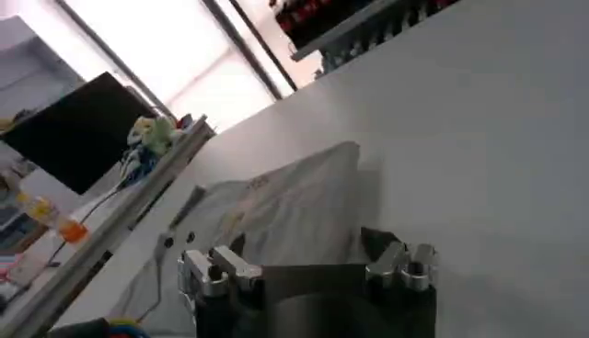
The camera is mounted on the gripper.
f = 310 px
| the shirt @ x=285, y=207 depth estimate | 11.7 inches |
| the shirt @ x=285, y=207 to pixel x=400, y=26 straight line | 48.4 inches |
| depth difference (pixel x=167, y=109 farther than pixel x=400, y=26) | 69.0 inches |
